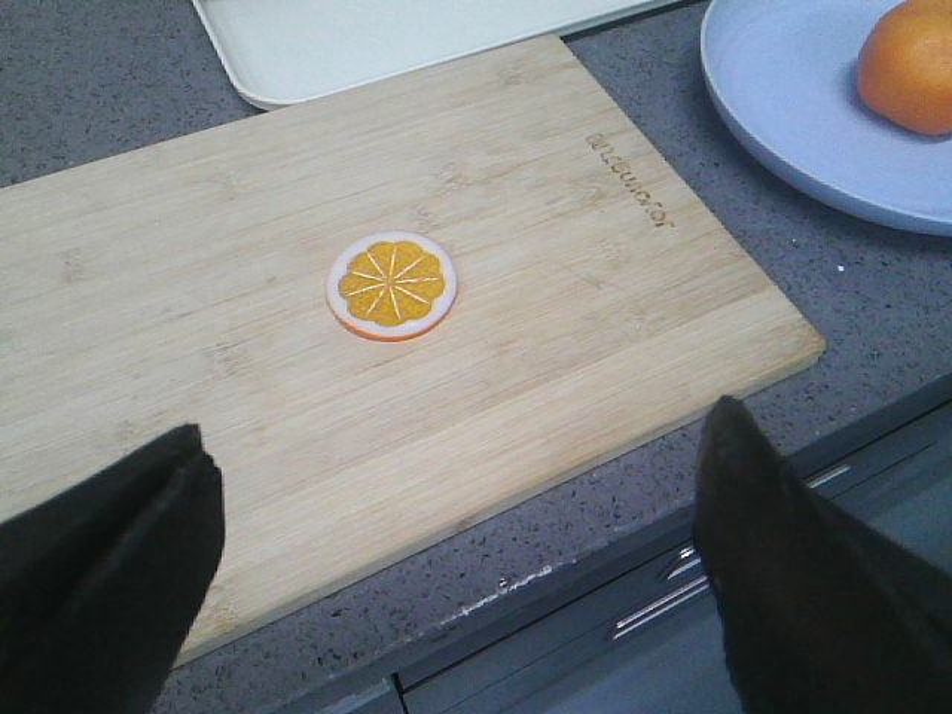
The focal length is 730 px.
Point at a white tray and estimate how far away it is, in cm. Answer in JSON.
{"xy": [286, 51], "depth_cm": 43.1}
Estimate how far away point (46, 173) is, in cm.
37.2
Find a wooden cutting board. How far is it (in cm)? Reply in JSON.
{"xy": [164, 268], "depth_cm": 32.3}
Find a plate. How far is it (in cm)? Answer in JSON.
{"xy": [778, 58], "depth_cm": 42.8}
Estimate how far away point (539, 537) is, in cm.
27.5
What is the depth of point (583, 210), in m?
0.351
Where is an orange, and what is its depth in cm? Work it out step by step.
Position in the image: (391, 283)
Edge pixels: (327, 285), (455, 285)
Span in the image = 455 − 327 = 128 px
Actual span ≈ 5.5 cm
Distance from the camera = focal length × actual span / span in the image = 730 × 5.5 / 128 = 31.4 cm
